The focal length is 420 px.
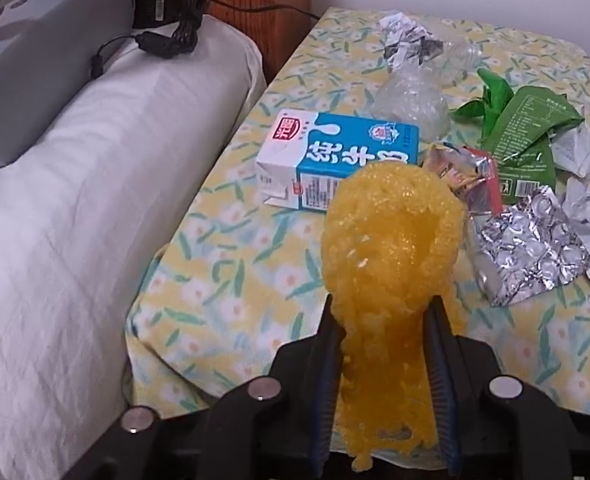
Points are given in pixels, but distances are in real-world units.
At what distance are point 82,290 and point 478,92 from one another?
40.4cm

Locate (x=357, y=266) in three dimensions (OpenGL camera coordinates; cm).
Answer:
(1.4, -0.6, -9.3)

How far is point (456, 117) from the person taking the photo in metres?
0.356

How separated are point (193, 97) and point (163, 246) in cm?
14.5

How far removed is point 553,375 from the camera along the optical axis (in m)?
0.199

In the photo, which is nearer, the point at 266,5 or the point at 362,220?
the point at 362,220

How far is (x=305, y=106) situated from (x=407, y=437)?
325mm

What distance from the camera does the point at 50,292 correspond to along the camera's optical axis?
0.226 m

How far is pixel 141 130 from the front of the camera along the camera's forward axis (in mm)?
310

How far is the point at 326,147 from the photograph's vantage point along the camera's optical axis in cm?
27.4

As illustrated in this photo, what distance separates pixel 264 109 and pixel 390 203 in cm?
30.5

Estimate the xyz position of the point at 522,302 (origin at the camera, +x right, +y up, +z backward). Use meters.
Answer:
(0.142, -0.042, -0.233)

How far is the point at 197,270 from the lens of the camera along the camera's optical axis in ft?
0.883

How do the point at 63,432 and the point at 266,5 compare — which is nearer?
the point at 63,432

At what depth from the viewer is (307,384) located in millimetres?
81

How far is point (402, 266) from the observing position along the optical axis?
93mm

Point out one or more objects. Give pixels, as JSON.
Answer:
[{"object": "yellow foam net", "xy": [390, 240]}]
